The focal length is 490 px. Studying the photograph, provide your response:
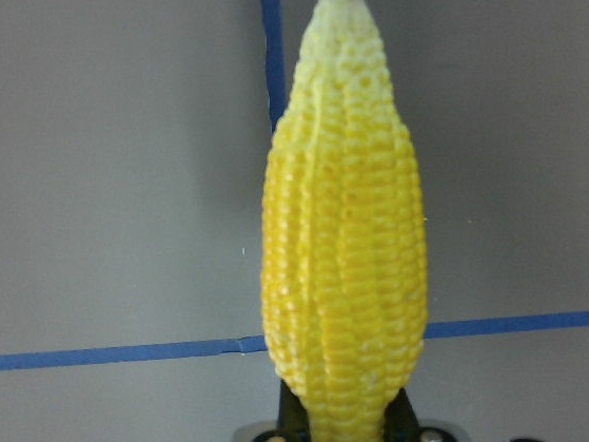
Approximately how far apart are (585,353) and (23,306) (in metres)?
0.348

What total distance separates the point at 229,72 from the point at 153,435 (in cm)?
23.0

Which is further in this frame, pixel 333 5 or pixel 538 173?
pixel 538 173

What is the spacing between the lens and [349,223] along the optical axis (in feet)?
0.382

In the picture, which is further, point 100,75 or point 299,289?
point 100,75

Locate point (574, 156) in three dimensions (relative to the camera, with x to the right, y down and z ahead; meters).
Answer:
(0.163, -0.037, 0.282)

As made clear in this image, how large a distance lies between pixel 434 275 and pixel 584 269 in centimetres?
9.1

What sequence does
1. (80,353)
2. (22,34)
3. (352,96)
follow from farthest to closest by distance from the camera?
1. (80,353)
2. (22,34)
3. (352,96)

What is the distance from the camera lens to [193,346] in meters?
0.301

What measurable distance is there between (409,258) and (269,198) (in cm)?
3.9

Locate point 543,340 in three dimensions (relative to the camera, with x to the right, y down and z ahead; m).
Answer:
(0.155, 0.074, 0.303)

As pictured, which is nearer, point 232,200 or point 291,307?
point 291,307

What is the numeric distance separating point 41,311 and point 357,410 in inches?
9.45

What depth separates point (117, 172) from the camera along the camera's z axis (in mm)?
281

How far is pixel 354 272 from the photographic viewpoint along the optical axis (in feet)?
0.385

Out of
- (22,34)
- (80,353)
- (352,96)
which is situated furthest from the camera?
(80,353)

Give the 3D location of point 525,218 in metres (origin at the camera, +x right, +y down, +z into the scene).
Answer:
(0.137, -0.001, 0.288)

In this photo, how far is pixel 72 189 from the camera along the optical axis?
0.283 m

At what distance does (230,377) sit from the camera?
0.306 meters

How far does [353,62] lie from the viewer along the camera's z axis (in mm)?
115

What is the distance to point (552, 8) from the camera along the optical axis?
0.267m

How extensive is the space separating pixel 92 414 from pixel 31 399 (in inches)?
1.52

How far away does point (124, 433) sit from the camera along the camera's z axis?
1.024ft
